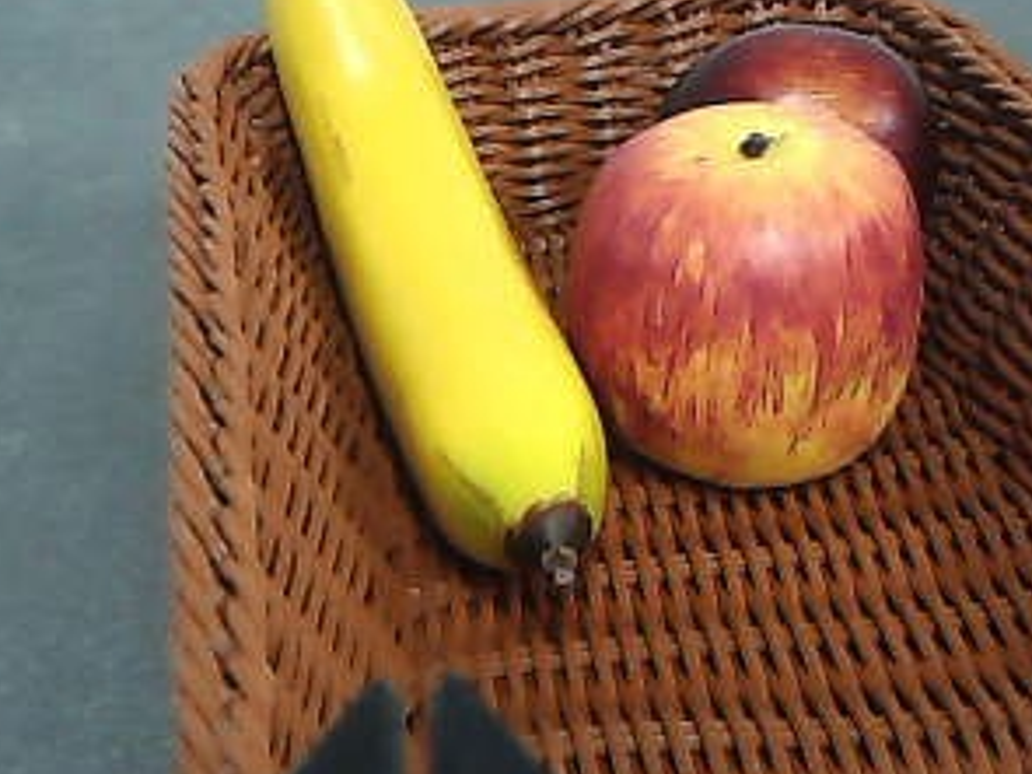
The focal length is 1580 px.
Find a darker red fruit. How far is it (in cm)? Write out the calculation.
Location: (813, 75)
Edge pixels: (706, 56), (927, 133)
Size in pixels = sqrt((927 - 706)**2 + (133 - 56)**2) = 234 px
Physical size ~ 5.2 cm
Depth = focal length * physical size / size in pixels = 1580 * 5.2 / 234 = 35.1 cm
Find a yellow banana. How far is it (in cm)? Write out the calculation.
Location: (411, 204)
Edge pixels: (315, 213), (471, 141)
Size in pixels = sqrt((471 - 315)**2 + (213 - 141)**2) = 172 px
Physical size ~ 3.9 cm
Depth = focal length * physical size / size in pixels = 1580 * 3.9 / 172 = 35.8 cm
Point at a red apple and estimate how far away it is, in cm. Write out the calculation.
Location: (743, 292)
Edge pixels: (720, 108), (764, 483)
Size in pixels = sqrt((764 - 720)**2 + (483 - 108)**2) = 378 px
Physical size ~ 7.5 cm
Depth = focal length * physical size / size in pixels = 1580 * 7.5 / 378 = 31.3 cm
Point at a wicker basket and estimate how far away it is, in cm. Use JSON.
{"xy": [327, 663], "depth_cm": 25.0}
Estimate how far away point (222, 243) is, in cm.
31.2
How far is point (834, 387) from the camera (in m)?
0.301
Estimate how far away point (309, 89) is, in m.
0.364
